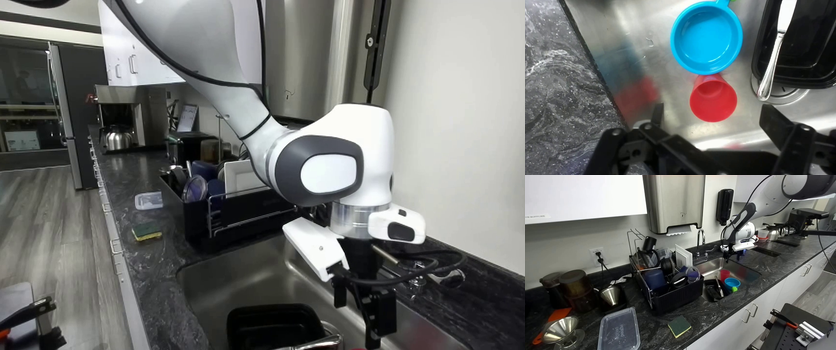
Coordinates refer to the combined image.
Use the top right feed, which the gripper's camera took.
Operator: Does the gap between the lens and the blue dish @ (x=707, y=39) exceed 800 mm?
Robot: No
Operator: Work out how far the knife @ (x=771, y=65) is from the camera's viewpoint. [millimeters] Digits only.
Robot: 306
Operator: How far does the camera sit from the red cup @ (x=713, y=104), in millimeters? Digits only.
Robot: 338
